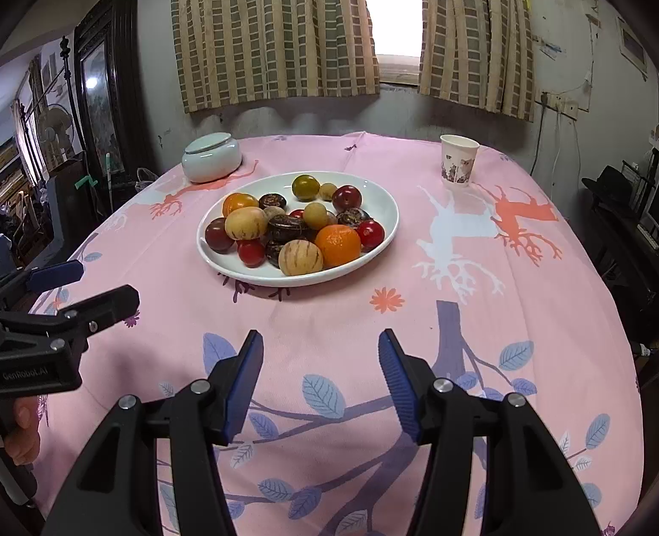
pixel <282, 395> z-depth (mm):
186
pixel <136, 226> z-depth (mm):
381
pixel <176, 181> z-depth (mm):
520
